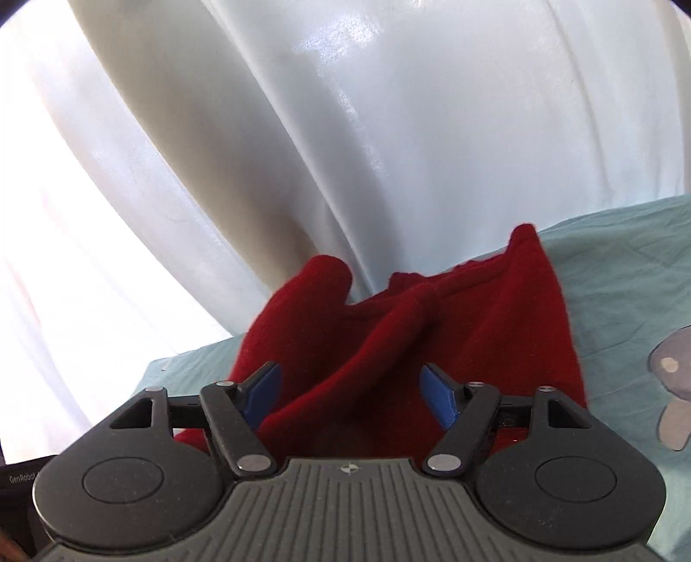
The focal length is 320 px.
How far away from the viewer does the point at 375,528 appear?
4.0 cm

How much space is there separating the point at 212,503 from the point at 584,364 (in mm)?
277

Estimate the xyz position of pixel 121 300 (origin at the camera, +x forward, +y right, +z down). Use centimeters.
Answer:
(53.6, -49.4, 2.3)

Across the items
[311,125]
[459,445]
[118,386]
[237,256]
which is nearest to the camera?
[459,445]

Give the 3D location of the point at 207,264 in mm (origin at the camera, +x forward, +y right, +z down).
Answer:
(461, -234, -38)

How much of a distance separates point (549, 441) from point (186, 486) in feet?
0.246

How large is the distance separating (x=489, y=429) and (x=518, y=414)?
0.018m

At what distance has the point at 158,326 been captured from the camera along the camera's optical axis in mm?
577

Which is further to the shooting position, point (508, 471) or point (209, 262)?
point (209, 262)

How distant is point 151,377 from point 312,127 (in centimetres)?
67.6

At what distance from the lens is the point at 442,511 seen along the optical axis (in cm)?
4.2

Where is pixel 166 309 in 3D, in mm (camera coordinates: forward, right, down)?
(549, -376, 40)

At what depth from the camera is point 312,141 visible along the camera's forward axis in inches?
12.22

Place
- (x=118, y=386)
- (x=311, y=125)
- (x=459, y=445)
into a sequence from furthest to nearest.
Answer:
(x=118, y=386), (x=311, y=125), (x=459, y=445)

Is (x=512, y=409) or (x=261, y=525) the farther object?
(x=512, y=409)

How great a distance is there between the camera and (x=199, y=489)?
4.3cm

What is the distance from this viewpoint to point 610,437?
0.166ft

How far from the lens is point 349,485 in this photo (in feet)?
0.163

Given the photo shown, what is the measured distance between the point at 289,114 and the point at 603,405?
1.290 ft

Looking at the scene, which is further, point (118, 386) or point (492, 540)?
point (118, 386)

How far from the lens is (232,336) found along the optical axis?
570 mm

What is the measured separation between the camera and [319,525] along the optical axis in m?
0.040
